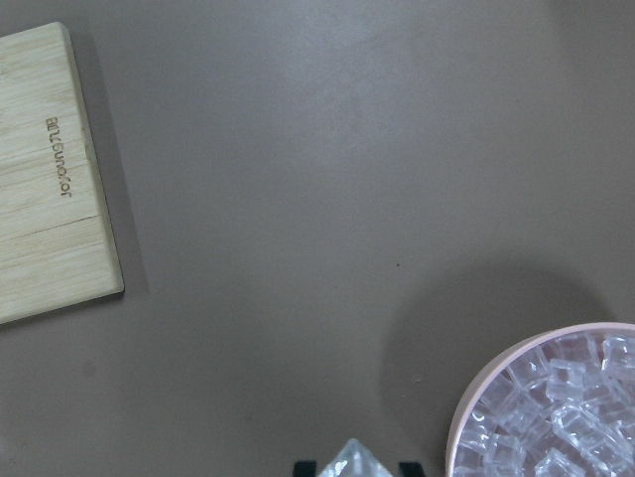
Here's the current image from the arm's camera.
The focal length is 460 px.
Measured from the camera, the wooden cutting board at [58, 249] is 37.5 cm away.
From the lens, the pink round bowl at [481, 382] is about 28.1 cm away.
